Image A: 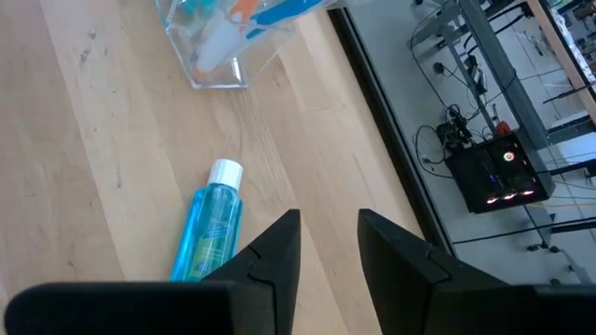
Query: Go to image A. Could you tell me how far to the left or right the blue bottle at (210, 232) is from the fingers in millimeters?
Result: left 67 millimeters
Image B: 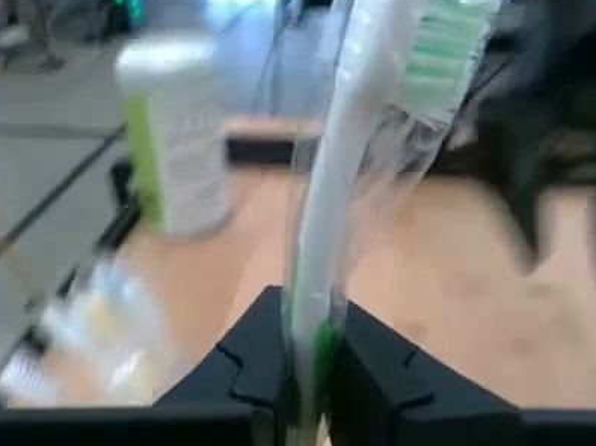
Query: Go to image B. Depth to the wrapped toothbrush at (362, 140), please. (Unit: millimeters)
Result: 80 millimeters
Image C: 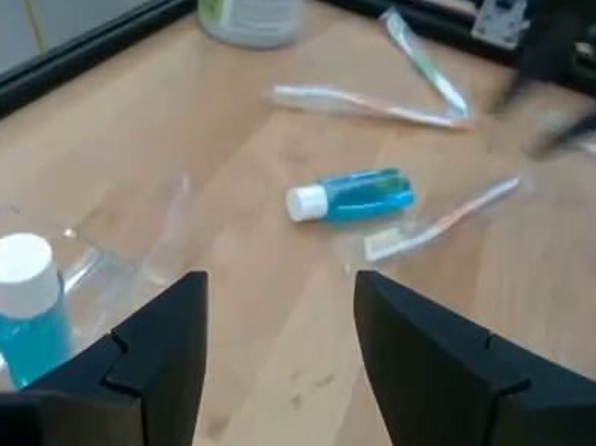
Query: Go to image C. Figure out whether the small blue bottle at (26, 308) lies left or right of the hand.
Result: left
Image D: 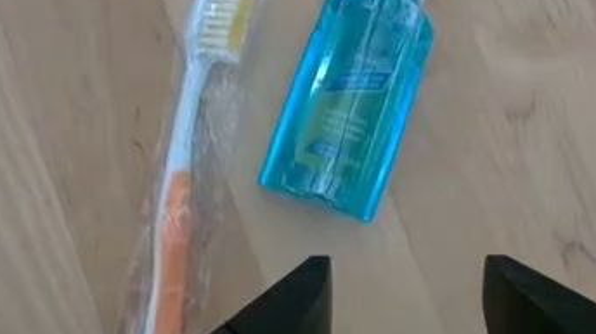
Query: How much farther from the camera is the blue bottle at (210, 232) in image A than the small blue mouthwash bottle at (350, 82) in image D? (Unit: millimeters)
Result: 32 millimeters
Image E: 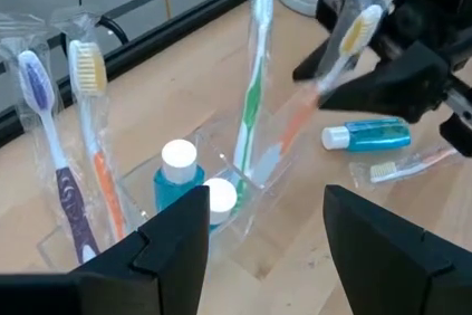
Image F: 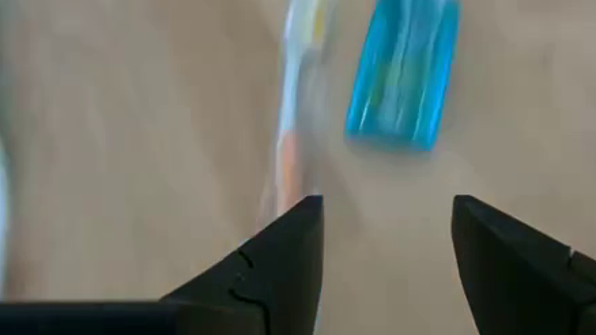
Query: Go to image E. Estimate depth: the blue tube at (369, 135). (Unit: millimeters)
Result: 362 millimeters
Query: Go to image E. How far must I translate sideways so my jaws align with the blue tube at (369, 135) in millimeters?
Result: right 127 millimeters
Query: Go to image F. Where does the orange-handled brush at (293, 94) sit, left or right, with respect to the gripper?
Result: left
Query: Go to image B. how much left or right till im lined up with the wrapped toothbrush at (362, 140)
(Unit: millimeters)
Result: right 8 millimeters
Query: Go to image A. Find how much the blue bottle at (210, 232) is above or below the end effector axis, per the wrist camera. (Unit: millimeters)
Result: down 50 millimeters
